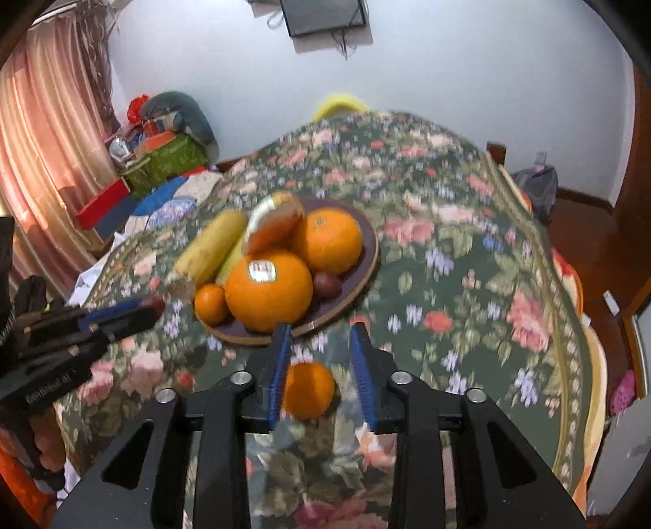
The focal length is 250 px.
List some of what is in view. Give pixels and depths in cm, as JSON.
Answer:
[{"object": "plate", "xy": [366, 261], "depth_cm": 20.8}]

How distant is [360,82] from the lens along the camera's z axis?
1.050 m

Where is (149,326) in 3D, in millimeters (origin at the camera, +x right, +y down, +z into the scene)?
(-114, 38, 141)

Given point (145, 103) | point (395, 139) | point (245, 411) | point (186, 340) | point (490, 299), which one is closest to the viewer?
point (245, 411)

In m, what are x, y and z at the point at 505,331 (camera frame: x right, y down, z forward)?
(0.152, 0.049, 0.158)

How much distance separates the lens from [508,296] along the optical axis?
17.9 centimetres

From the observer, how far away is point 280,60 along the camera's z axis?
1.018m

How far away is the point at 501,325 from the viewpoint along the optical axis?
6.38 inches

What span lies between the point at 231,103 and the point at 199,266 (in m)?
1.555

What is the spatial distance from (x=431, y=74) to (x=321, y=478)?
1.495 m

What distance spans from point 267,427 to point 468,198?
1.172 ft

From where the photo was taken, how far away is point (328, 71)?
1038 mm

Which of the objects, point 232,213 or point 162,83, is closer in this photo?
point 232,213

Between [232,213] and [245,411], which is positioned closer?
[245,411]

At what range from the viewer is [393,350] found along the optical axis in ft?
0.536

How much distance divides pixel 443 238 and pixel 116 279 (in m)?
0.508

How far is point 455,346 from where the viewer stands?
0.509 feet

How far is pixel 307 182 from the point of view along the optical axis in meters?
0.430
